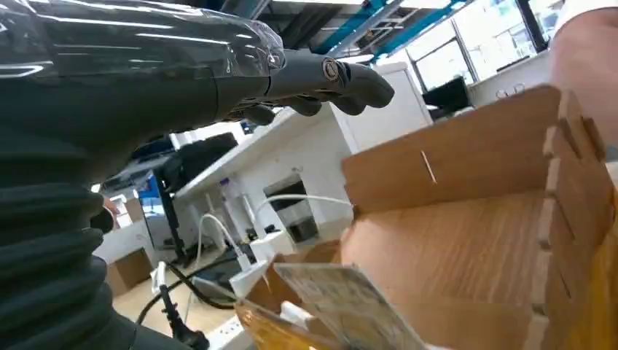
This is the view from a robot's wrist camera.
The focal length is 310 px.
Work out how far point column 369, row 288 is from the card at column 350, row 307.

It comes to 0.8 inches.

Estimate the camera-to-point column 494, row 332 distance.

Approximately 5.6 inches.

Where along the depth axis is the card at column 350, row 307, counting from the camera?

4.3 inches, roughly.

